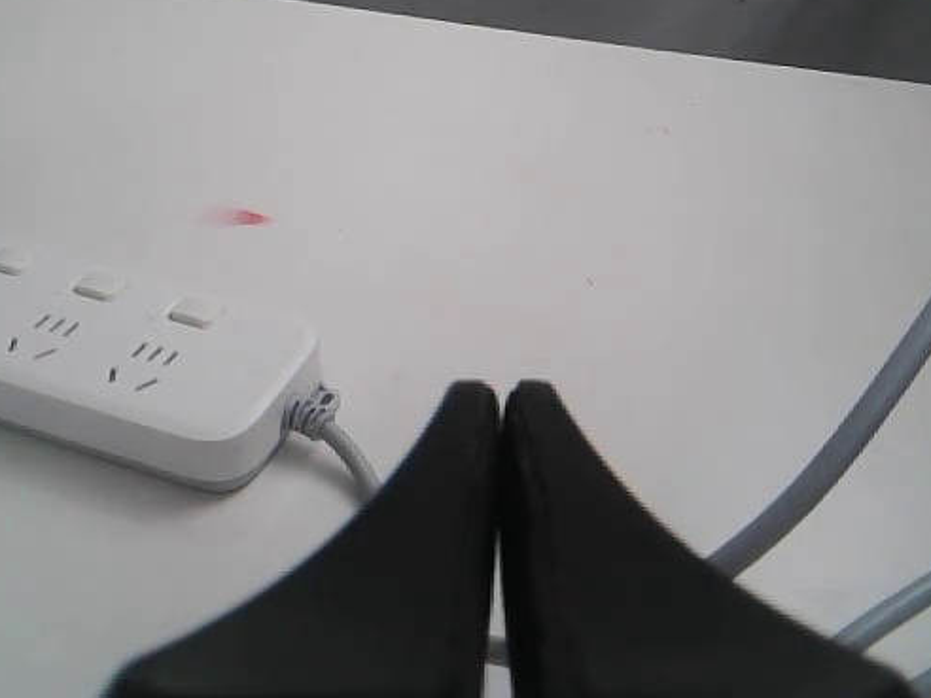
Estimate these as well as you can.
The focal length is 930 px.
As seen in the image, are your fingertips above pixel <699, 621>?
Yes.
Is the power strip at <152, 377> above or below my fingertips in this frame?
Above.
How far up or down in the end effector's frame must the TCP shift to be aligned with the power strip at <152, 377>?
8.9 cm down.
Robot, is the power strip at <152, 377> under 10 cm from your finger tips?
No.
